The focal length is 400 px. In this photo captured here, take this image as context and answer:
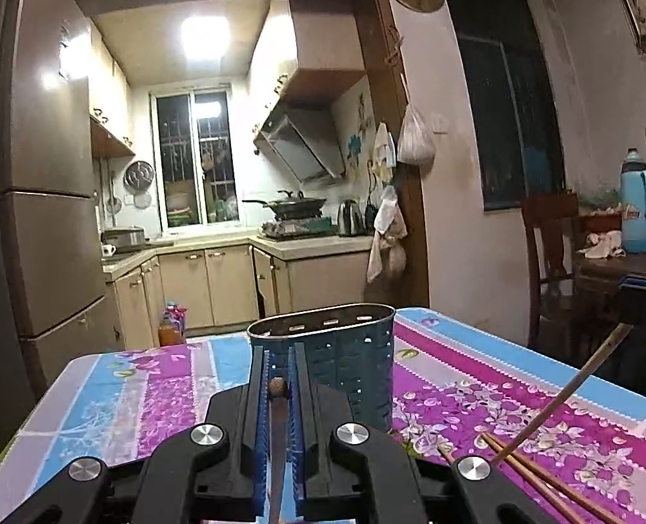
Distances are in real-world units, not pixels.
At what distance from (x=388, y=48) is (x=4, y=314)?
5.774 feet

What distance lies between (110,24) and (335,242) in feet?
6.535

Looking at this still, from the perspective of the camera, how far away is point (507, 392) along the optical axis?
0.464 meters

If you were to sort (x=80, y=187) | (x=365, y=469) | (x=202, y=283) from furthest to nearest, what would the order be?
(x=202, y=283) → (x=80, y=187) → (x=365, y=469)

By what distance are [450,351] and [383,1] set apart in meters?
1.655

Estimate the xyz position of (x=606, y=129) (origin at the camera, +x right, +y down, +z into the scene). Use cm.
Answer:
(177.0, -78.2, 188.7)

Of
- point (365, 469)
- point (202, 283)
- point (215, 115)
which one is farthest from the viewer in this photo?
point (215, 115)

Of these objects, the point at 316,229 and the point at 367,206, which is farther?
the point at 316,229

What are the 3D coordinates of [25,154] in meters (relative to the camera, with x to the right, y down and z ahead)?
(-0.705, -0.259, 0.732)

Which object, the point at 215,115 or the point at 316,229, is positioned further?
the point at 215,115

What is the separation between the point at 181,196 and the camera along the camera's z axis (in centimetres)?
356.9

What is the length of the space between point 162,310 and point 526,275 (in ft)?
8.217

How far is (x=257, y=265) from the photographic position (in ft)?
9.121

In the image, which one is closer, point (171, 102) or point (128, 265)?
point (128, 265)

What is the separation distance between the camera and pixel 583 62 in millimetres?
1889

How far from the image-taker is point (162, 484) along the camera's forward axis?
0.058m

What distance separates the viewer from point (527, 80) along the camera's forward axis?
78.30 inches

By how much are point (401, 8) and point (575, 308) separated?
1670 mm

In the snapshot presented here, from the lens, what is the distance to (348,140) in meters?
2.341

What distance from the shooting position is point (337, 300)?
6.340 feet

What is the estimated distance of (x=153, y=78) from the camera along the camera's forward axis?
308.8 centimetres

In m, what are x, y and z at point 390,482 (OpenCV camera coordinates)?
(0.013, 0.040, 0.065)

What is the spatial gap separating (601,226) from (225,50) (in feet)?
9.651
